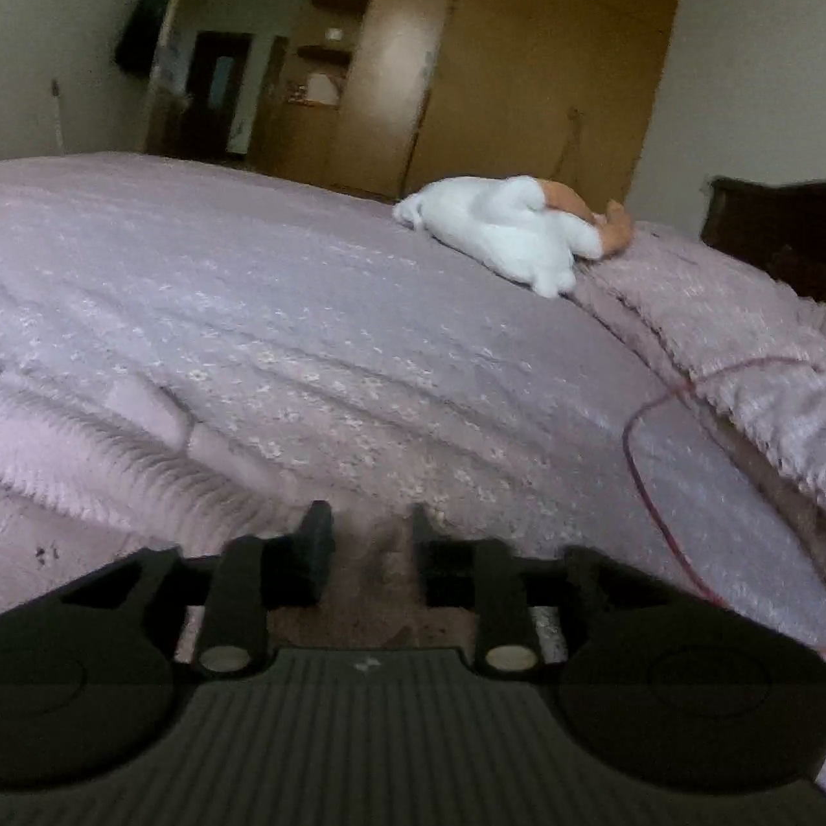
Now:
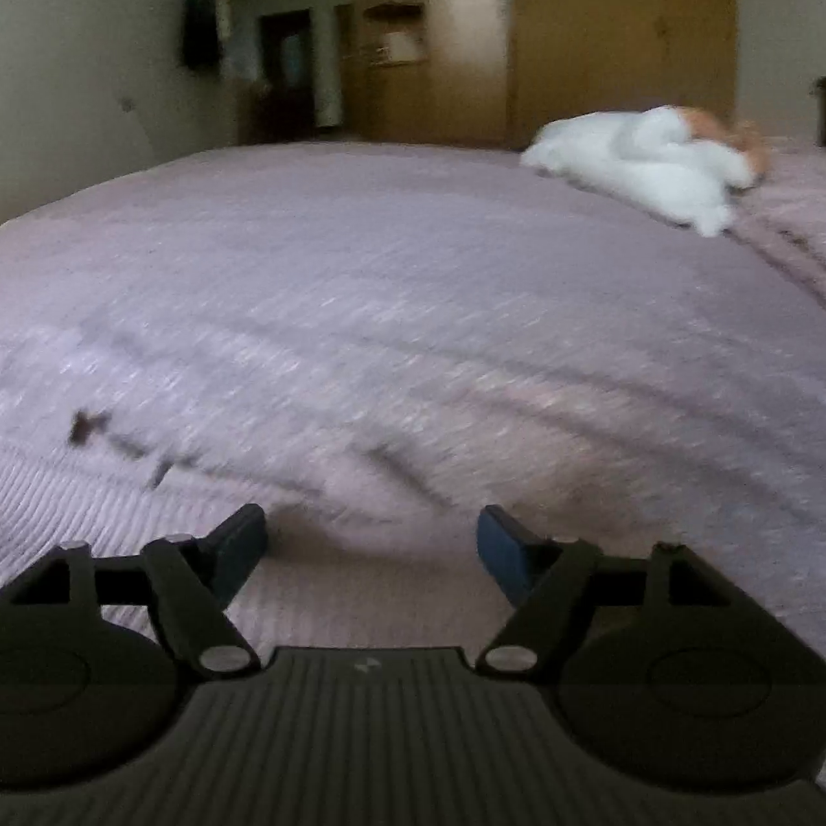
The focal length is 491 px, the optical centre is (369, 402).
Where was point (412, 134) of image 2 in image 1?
[309, 175]
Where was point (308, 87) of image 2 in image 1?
[229, 110]
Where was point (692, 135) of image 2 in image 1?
[547, 205]
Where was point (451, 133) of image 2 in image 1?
[346, 181]
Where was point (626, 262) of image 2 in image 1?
[442, 300]
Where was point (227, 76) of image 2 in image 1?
[154, 83]
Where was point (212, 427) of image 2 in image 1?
[48, 354]
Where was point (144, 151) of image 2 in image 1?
[59, 140]
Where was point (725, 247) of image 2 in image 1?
[558, 306]
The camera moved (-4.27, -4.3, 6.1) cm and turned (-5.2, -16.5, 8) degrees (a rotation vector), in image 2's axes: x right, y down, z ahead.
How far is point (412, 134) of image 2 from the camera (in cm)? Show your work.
In image 1: (309, 175)
Lens distortion: too large to triangulate
Depth by eye ≈ 229.1 cm
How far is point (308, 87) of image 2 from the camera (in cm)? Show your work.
In image 1: (229, 110)
Lens distortion: too large to triangulate
Depth by eye ≈ 271.1 cm
